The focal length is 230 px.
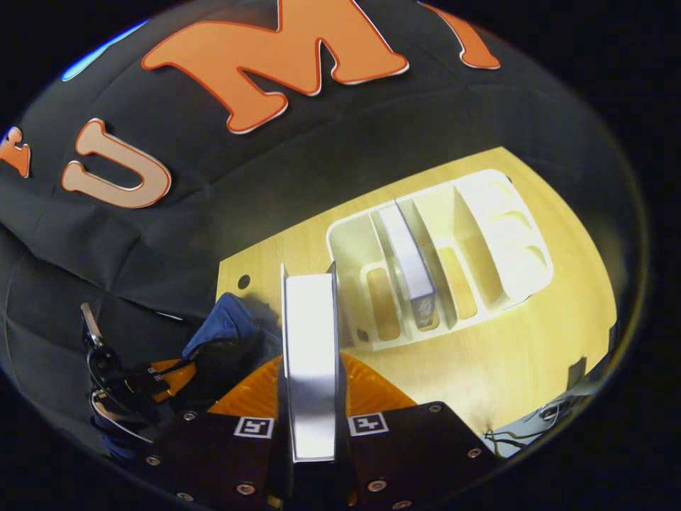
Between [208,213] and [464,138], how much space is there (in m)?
0.729

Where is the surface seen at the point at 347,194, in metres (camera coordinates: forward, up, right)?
(0.617, 0.194, 0.023)

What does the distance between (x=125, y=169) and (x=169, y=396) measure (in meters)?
0.516

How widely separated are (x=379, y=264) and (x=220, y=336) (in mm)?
453

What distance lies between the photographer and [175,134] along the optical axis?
0.925 feet

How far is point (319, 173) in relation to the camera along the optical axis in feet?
1.671

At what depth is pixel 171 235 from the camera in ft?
1.832

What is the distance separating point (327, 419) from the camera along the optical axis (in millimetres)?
105

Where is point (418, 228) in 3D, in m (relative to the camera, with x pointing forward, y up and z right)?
(0.424, 0.060, 0.154)

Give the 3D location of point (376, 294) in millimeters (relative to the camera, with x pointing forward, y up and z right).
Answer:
(508, -98, 83)

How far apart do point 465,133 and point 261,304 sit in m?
0.793

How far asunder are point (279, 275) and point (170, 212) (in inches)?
14.90

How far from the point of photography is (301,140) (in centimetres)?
40.0

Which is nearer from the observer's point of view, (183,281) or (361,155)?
(361,155)

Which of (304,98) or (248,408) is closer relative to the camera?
(248,408)

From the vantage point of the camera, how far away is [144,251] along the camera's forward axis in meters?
0.547

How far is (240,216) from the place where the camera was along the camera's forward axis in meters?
0.582

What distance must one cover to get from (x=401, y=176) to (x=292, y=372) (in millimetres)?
609

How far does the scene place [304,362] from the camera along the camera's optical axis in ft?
0.389

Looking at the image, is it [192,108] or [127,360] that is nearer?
[192,108]

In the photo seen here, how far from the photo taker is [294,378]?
0.372ft

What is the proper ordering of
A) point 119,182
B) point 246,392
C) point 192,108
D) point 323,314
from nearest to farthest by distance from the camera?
point 246,392 < point 323,314 < point 192,108 < point 119,182

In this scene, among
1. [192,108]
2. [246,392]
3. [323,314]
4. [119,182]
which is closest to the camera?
[246,392]
